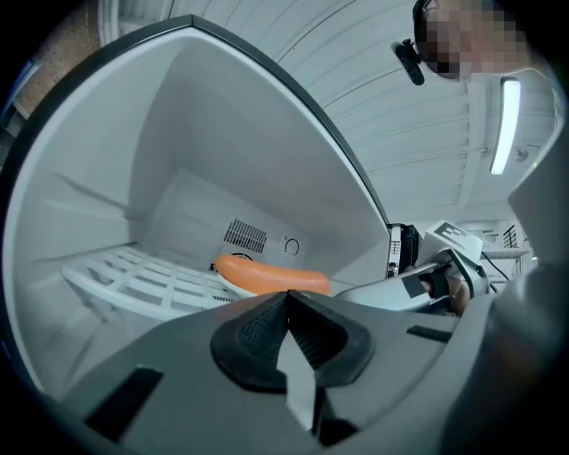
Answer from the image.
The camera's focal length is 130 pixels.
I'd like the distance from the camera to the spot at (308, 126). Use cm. About 9.1 centimetres
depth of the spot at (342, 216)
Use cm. About 20.5 centimetres
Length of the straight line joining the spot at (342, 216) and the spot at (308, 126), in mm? About 149 millimetres
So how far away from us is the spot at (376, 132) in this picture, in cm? About 134.2 centimetres
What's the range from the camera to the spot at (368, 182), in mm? About 153 millimetres
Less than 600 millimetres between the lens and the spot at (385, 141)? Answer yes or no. No
